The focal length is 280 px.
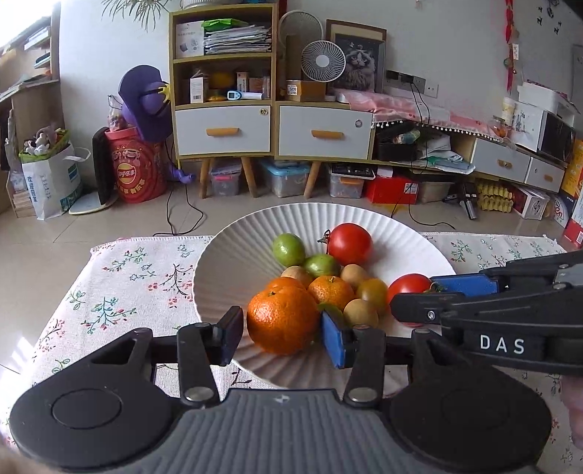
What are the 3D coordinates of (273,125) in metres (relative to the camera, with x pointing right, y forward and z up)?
(-0.063, 0.958, 0.410)

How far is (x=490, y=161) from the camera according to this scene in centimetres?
106.0

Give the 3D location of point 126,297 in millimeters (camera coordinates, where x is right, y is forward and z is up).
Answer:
(-152, 218, -55)

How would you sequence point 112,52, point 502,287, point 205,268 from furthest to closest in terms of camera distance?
point 112,52 → point 205,268 → point 502,287

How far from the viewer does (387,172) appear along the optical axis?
1110 millimetres

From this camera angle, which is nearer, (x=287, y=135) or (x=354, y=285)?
(x=354, y=285)

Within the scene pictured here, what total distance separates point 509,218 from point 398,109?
905 millimetres

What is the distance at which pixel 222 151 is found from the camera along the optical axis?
0.992 m

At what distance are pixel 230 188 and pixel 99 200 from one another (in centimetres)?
59.9

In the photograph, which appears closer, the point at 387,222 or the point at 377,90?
the point at 387,222

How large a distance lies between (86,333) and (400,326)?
25.5 centimetres

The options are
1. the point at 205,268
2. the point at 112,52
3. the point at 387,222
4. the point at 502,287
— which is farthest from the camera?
the point at 112,52

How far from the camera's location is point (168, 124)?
999mm

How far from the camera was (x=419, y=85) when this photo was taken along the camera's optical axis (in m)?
1.122

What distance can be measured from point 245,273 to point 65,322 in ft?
0.595

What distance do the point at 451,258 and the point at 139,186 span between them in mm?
1166

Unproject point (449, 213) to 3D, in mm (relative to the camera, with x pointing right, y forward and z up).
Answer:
(732, 1135, 116)

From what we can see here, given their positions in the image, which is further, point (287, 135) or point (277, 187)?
point (277, 187)

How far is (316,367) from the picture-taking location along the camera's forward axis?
14.9 centimetres

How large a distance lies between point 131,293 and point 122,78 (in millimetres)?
1006

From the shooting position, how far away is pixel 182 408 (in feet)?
0.165

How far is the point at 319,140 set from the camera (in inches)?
39.44

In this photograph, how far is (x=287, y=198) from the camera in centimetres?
114.6
